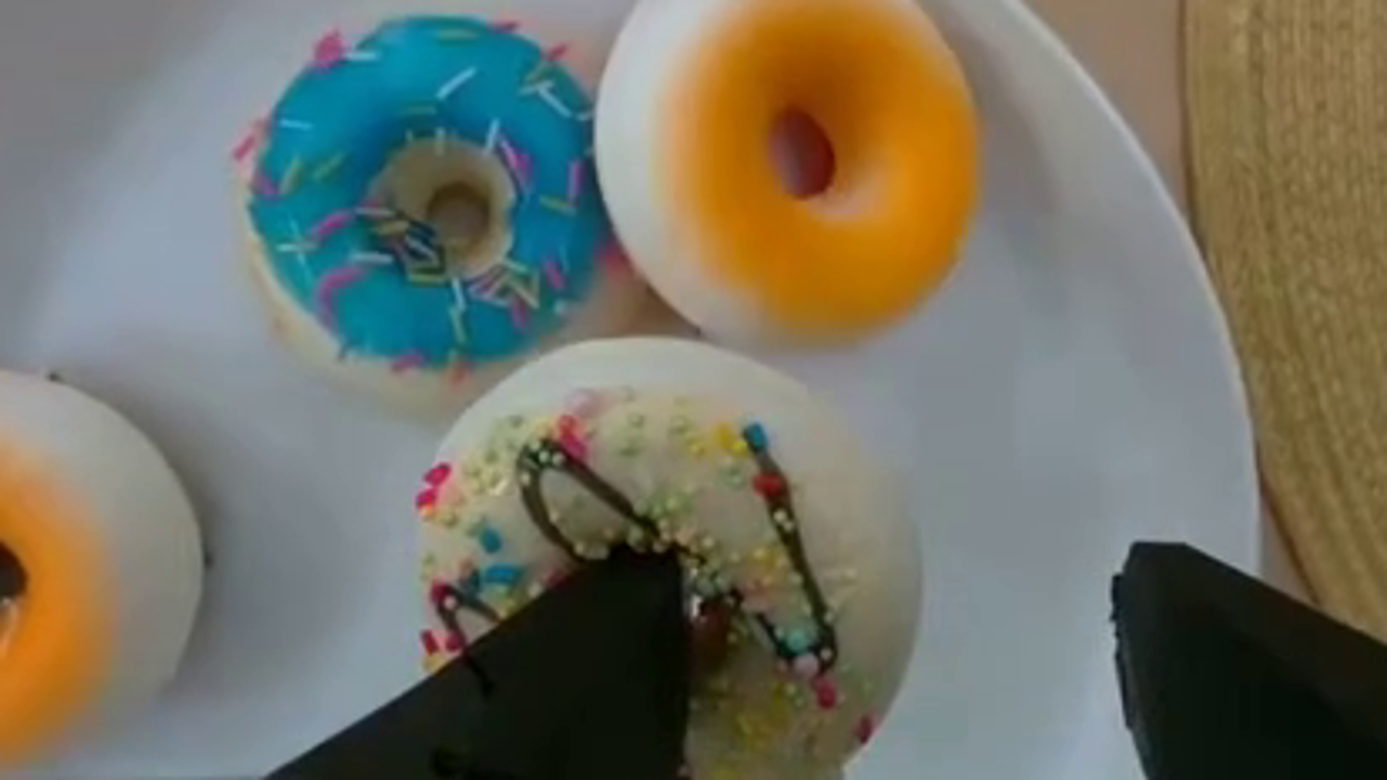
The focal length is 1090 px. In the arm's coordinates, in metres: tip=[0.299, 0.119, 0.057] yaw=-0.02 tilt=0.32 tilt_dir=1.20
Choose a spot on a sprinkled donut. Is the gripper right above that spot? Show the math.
Sprinkled donut: at (691, 560)
Going straight down, the gripper lands at: (916, 575)
Error right in the picture: about -0.022 m
Error up in the picture: about 0.006 m
Picture right, in the arm's axes = (cos(yaw), sin(yaw)) = (cos(-0.02), sin(-0.02)) = (1.000, -0.020)
Picture up, in the arm's axes = (-sin(yaw), cos(yaw)) = (0.020, 1.000)
Move = error right * picture right + error up * picture up = -0.022 * (1.000, -0.020) + 0.006 * (0.020, 1.000) = (-0.022, 0.006) m
New position = tip + move = (0.299, 0.119) + (-0.022, 0.006) = (0.277, 0.125) m
Distance to move = sqrt((-0.022)^2 + 0.006^2) = 0.023 m
Lined up (within 0.02 m)? 0.023 >= 0.02, so no
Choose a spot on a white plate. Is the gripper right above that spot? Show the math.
White plate: at (1080, 376)
Going straight down, the gripper lands at: (916, 575)
Error right in the picture: about 0.033 m
Error up in the picture: about 0.019 m
Picture right, in the arm's axes = (cos(yaw), sin(yaw)) = (cos(-0.02), sin(-0.02)) = (1.000, -0.020)
Picture up, in the arm's axes = (-sin(yaw), cos(yaw)) = (0.020, 1.000)
Move = error right * picture right + error up * picture up = 0.033 * (1.000, -0.020) + 0.019 * (0.020, 1.000) = (0.033, 0.018) m
New position = tip + move = (0.299, 0.119) + (0.033, 0.018) = (0.332, 0.137) m
Distance to move = sqrt(0.033^2 + 0.018^2) = 0.038 m
Lined up (within 0.02 m)? 0.038 >= 0.02, so no
